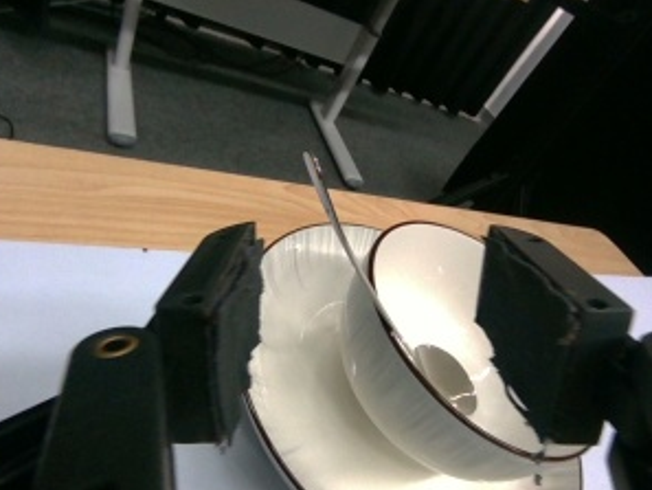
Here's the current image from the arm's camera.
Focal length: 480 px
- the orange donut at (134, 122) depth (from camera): not in the image
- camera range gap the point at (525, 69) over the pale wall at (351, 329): can't see any pale wall
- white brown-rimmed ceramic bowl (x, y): (431, 354)
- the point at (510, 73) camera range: 270 cm
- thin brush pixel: not in this picture
